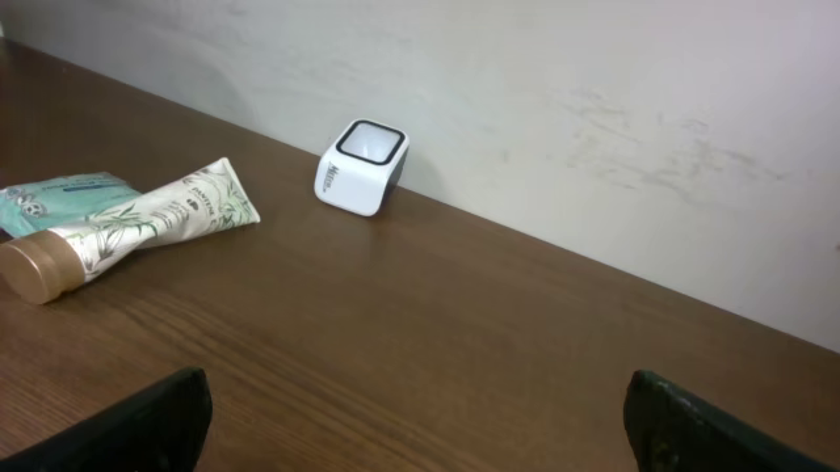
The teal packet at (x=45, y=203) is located 399 millimetres from the end effector's fingertips.
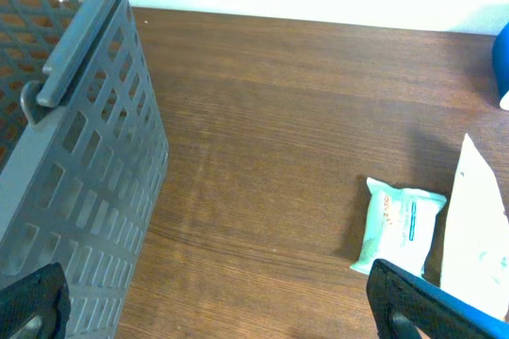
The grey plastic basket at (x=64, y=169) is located 132 millimetres from the end effector's fingertips.
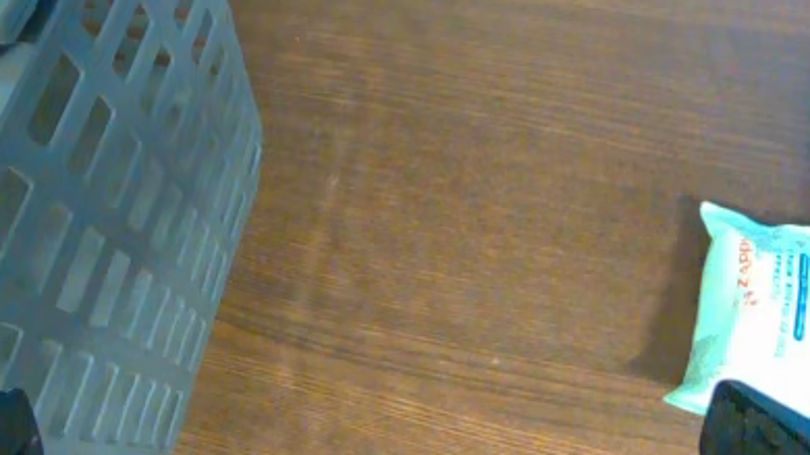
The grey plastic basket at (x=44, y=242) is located 130 millimetres from the end effector's fingertips.
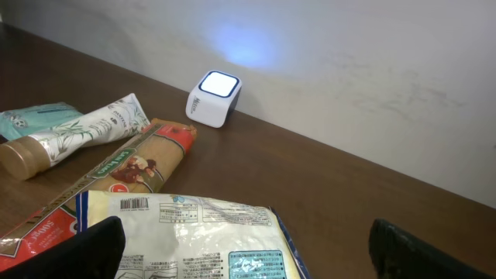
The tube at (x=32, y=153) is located 321 millimetres from the end effector's fingertips.
